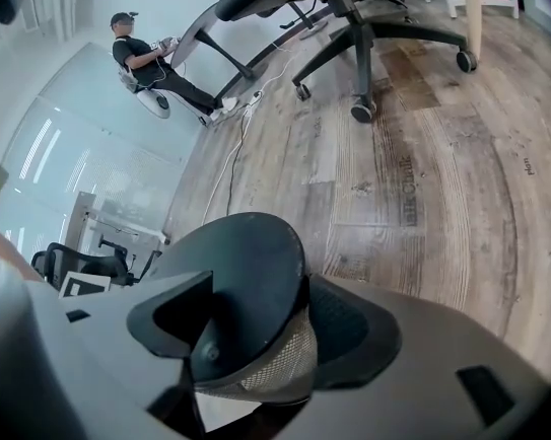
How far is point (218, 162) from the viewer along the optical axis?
961 millimetres

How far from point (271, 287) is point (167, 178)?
2.096 meters

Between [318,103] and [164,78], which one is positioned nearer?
[318,103]

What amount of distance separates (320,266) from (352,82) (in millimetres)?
633

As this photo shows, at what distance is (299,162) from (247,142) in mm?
445

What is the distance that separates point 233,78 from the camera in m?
1.541

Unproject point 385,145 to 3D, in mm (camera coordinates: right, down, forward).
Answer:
(274, -175, 312)

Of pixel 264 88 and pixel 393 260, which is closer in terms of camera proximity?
pixel 393 260

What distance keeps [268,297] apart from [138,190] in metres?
2.066

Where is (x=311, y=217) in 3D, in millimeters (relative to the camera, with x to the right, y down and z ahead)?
(94, -6, 405)

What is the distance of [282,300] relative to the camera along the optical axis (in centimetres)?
8.5

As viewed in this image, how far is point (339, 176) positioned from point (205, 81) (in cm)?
251.4

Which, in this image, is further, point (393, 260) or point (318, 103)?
point (318, 103)

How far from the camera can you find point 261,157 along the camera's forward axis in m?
0.638

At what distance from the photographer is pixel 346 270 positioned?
313mm

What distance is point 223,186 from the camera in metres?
0.796

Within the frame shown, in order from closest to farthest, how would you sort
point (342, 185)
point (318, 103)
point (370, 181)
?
point (370, 181)
point (342, 185)
point (318, 103)

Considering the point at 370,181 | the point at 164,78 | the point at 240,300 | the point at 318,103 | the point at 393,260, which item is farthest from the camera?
the point at 164,78

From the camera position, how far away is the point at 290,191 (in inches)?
18.77

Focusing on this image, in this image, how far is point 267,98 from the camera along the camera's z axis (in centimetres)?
79.6

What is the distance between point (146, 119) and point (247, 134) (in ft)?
5.590

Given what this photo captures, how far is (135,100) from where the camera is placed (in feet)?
3.736

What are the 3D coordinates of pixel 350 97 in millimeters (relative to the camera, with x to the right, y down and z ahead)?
(266, -406, 405)
